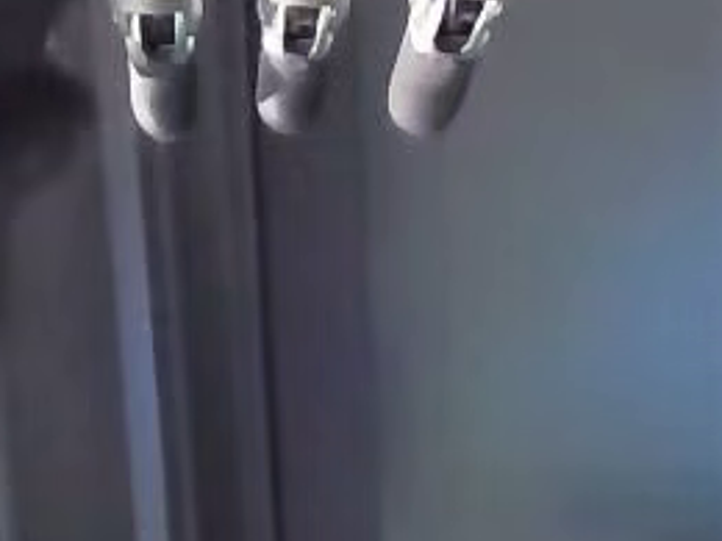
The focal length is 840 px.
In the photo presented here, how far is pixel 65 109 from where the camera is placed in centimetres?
5.9

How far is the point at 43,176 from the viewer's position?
5.8 cm

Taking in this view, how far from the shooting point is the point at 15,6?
0.168 feet

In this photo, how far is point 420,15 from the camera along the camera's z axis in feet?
0.523
